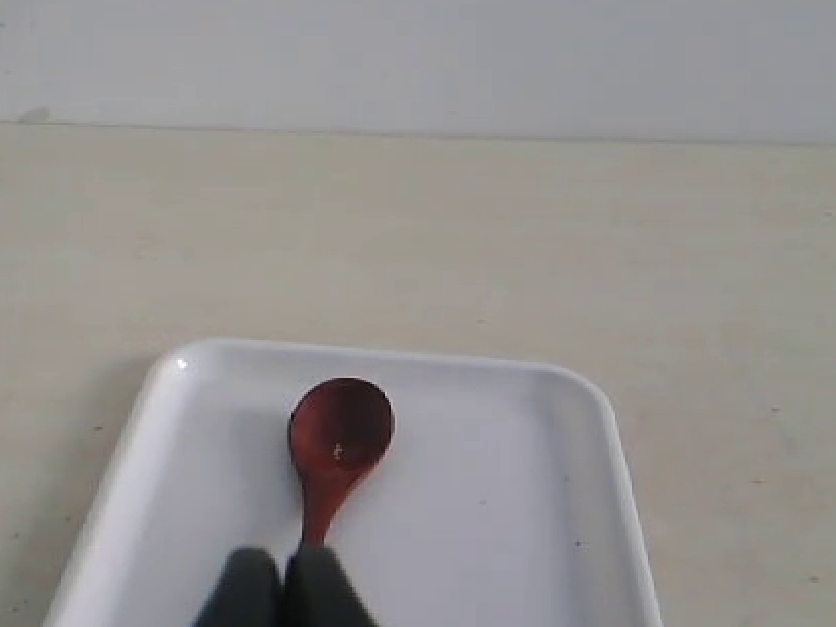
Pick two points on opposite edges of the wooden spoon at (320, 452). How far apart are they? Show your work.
Actual span ≈ 3.4 cm
Opposite edges: (290, 431), (361, 480)
Span in pixels = sqrt((361 - 290)^2 + (480 - 431)^2) = 86 px
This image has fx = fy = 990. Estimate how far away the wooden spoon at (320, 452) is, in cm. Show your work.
Distance = focal length * actual span / span in pixels = 990 * 3.4 / 86 = 39.1 cm
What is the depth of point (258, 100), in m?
0.652
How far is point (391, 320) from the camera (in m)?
0.477
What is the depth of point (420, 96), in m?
0.642
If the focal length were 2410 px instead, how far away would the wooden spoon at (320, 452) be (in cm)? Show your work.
Distance = focal length * actual span / span in pixels = 2410 * 3.4 / 86 = 95.3 cm
